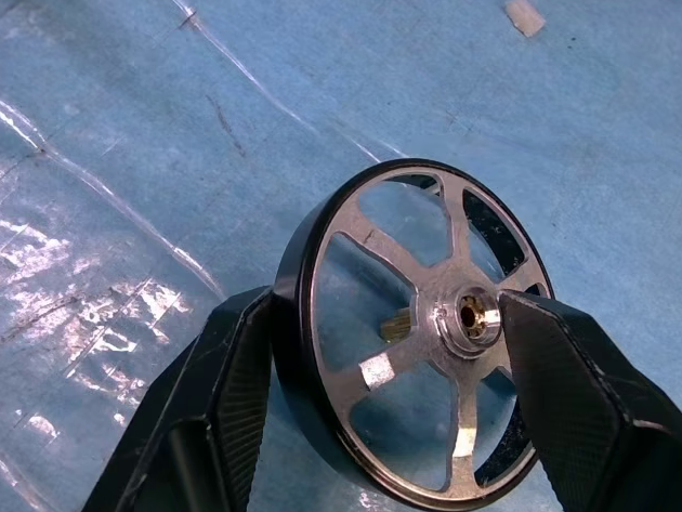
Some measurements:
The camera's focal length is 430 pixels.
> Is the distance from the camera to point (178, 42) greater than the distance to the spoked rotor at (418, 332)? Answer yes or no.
yes
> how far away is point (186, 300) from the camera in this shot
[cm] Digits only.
10.8
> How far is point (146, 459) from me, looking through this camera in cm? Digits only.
5.6
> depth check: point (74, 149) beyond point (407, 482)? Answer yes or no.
yes
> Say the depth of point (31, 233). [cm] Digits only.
10.2
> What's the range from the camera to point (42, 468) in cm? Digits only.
8.9
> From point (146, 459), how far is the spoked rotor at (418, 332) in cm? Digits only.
6.1
